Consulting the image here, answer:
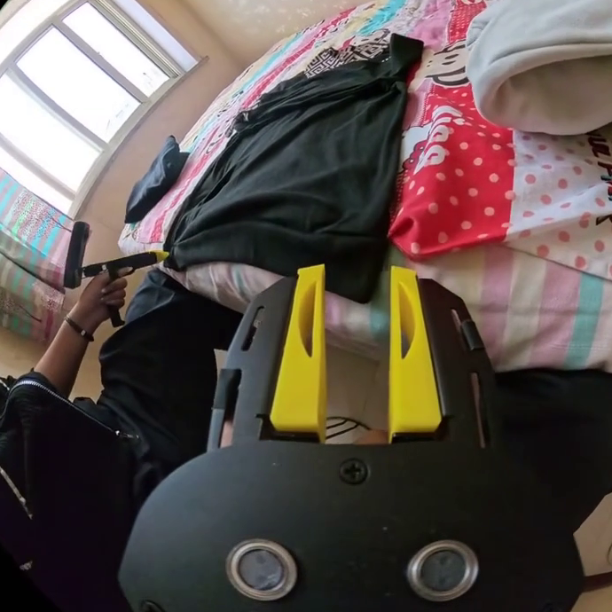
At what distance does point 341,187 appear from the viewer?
0.23 meters

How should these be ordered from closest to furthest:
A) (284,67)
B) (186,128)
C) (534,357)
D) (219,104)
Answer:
(534,357) < (284,67) < (219,104) < (186,128)

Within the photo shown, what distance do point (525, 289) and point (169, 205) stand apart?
0.76 m

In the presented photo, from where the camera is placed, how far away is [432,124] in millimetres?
184

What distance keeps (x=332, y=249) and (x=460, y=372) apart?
15.8 cm

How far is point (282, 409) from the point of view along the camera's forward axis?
0.222ft

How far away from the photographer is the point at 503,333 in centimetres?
14.1

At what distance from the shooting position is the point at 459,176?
6.01 inches

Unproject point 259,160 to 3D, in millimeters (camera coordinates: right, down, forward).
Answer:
(-84, -232, 361)

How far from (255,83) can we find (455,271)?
44.12 inches

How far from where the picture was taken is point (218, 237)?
32.9 cm

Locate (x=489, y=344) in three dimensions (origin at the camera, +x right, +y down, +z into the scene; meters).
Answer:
(0.134, 0.032, 0.151)

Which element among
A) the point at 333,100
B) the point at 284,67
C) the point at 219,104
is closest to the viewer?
the point at 333,100

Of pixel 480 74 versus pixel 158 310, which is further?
pixel 158 310

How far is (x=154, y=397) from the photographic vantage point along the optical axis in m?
0.39

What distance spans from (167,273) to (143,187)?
48.6 centimetres

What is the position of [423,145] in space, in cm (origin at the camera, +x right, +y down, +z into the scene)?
(10.9, -15.6, 18.9)

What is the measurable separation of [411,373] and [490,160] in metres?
0.19

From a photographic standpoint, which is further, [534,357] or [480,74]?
[534,357]

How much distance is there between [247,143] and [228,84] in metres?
1.76

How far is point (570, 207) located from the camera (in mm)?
91

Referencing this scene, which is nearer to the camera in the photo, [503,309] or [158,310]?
[503,309]

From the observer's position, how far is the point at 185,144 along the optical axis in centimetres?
96.4
